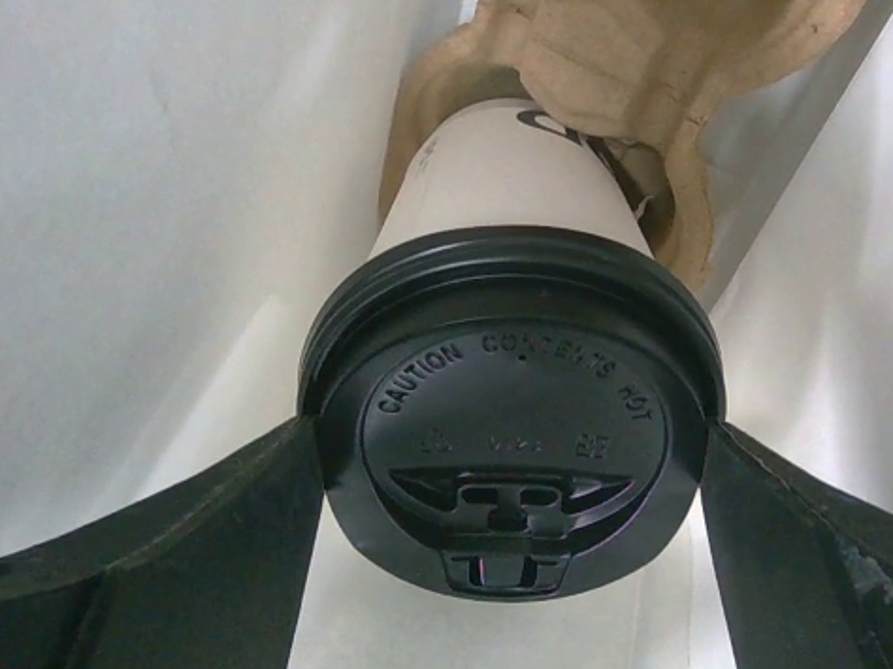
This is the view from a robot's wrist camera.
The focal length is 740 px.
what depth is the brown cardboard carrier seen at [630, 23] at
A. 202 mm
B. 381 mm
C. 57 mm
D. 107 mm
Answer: A
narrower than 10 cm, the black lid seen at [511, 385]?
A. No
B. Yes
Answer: B
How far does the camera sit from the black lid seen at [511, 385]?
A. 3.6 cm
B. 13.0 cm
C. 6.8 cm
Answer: B
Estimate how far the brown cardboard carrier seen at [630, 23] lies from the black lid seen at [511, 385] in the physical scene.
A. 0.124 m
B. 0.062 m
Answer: A
